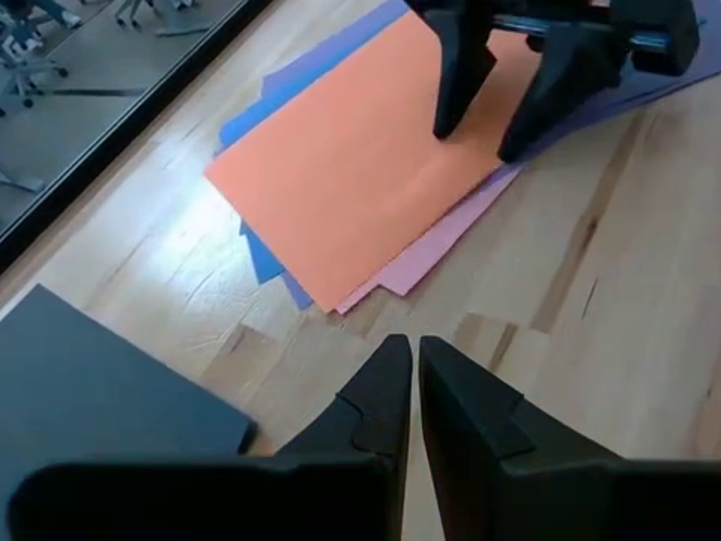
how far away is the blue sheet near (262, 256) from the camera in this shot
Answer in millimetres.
337mm
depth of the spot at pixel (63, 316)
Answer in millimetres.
385mm
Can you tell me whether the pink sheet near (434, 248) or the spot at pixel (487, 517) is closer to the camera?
The spot at pixel (487, 517)
